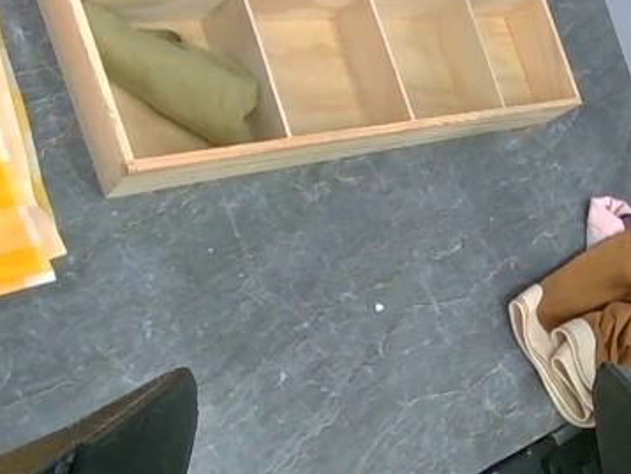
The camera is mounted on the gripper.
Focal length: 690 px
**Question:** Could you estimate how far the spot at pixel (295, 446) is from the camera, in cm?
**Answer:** 45.7

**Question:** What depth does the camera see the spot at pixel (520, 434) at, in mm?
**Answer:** 561

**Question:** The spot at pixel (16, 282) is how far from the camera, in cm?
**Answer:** 39.5

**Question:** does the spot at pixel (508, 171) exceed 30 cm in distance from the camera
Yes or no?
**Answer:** yes

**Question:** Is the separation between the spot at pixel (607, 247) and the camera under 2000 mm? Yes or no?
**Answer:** yes

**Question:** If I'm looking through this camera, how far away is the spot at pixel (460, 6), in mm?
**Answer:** 603

